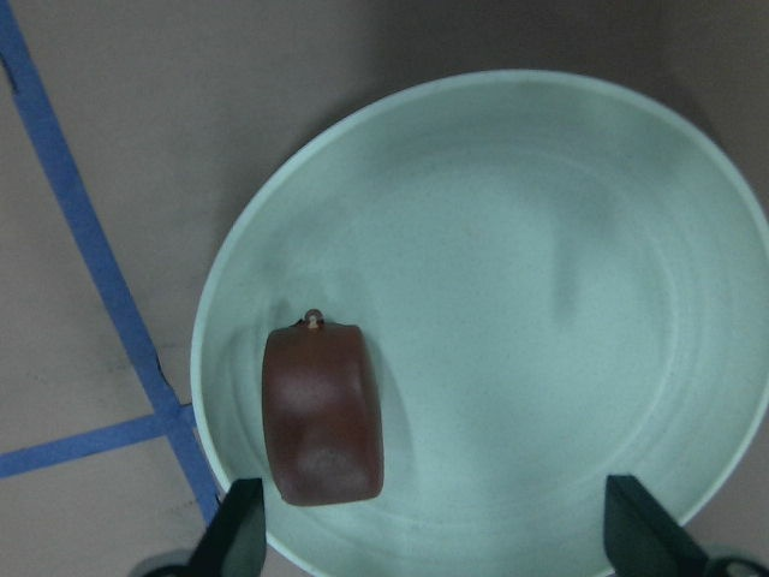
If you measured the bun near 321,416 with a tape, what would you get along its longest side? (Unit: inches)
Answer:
about 2.2 inches
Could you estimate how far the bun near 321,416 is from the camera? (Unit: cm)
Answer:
about 16.9 centimeters
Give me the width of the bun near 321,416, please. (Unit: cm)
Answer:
about 3.6 centimeters
